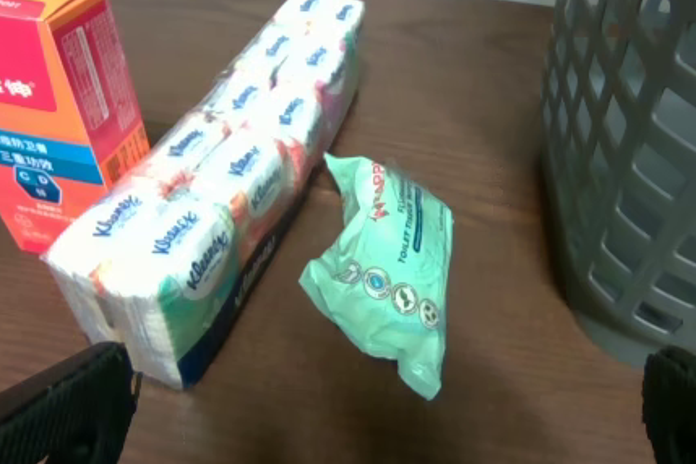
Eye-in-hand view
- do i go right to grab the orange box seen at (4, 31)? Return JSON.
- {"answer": false}
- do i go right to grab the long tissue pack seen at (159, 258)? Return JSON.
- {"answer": false}
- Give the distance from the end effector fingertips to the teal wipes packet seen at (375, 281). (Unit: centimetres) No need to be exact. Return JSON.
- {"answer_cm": 13}
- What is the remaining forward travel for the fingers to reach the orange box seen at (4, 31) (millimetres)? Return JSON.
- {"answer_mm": 120}
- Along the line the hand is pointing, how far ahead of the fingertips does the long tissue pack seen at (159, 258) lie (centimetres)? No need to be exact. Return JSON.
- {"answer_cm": 10}
